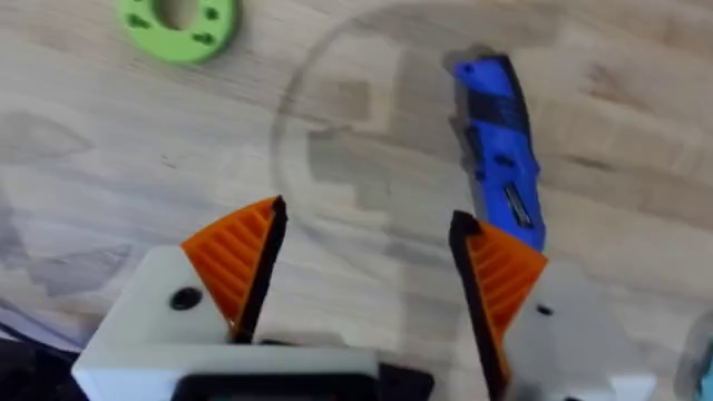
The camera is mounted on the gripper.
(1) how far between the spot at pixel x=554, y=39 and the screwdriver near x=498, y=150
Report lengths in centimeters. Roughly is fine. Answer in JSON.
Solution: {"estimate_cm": 11}
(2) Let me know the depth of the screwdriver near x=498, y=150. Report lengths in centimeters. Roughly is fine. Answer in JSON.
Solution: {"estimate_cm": 34}
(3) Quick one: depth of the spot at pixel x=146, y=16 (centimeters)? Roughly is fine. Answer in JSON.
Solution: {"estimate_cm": 31}
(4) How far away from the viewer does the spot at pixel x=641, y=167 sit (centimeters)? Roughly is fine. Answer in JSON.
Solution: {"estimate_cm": 38}
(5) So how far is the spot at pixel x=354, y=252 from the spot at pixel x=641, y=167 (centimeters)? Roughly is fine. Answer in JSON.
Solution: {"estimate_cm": 28}
